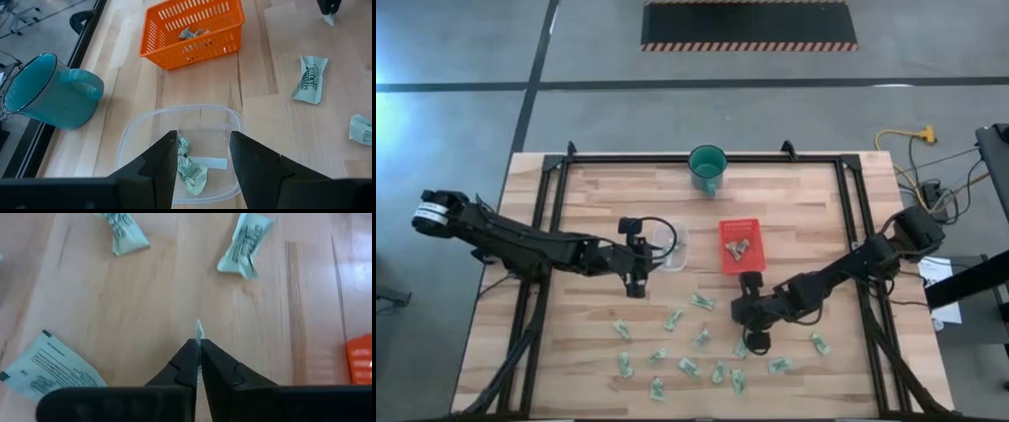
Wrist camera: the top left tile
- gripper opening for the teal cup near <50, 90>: 94 millimeters
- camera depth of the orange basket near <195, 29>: 334 millimeters
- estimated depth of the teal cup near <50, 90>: 270 millimeters
